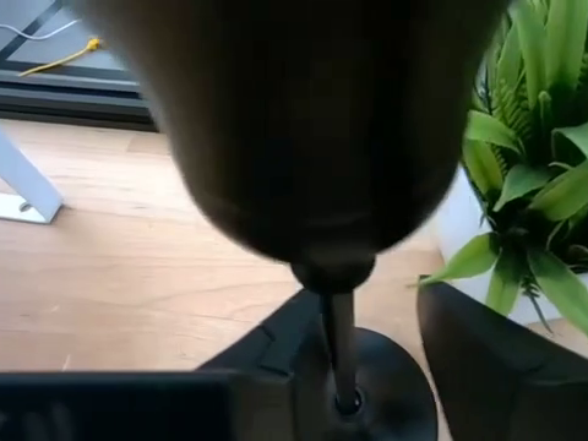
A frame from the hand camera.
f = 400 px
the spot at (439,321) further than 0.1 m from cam no
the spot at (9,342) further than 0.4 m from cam no
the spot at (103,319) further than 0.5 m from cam no
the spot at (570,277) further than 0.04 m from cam yes
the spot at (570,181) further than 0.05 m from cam yes
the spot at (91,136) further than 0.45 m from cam no
